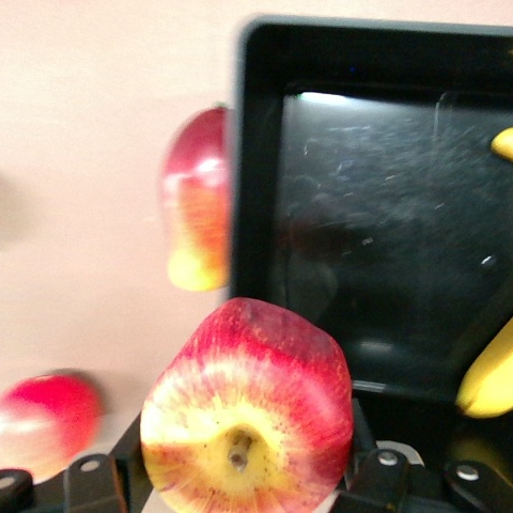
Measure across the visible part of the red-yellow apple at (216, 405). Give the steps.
Physical span ≈ 6.2 cm
Edges: (143, 405), (352, 405)
Span in pixels = 352 − 143 = 209 px
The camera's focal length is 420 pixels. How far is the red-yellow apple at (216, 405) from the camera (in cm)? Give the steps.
Depth = focal length × physical span / span in pixels = 420 × 6.2 / 209 = 12.5 cm
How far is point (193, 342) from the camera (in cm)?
13.0
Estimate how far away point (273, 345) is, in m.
0.12
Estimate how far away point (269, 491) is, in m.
0.12
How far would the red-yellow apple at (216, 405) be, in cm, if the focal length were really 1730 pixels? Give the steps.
Depth = focal length × physical span / span in pixels = 1730 × 6.2 / 209 = 51.3 cm
